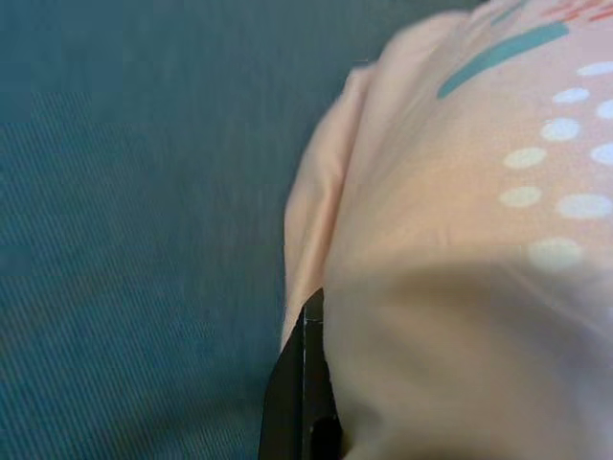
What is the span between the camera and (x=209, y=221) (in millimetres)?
133

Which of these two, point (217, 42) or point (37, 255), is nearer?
point (37, 255)

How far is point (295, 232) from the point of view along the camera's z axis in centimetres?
14.0

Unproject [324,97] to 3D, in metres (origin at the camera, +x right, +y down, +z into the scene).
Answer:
(0.008, -0.068, 0.200)

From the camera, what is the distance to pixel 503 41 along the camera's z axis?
96 millimetres

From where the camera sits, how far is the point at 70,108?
12.3 cm

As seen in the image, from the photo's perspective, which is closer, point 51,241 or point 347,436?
point 347,436

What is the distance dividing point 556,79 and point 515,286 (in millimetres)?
46

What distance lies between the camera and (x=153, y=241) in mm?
121

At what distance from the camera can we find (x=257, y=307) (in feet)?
0.435

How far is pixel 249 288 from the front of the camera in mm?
133

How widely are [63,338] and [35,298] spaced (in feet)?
0.041

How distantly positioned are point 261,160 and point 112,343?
8.6 cm

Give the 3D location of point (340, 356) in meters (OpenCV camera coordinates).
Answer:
(0.006, 0.023, 0.072)

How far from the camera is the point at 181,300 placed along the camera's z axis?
118 mm

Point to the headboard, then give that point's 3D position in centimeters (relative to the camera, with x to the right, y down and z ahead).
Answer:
(134, 241), at (-5.2, 0.3, 11.8)

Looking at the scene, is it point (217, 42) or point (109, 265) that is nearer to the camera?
point (109, 265)
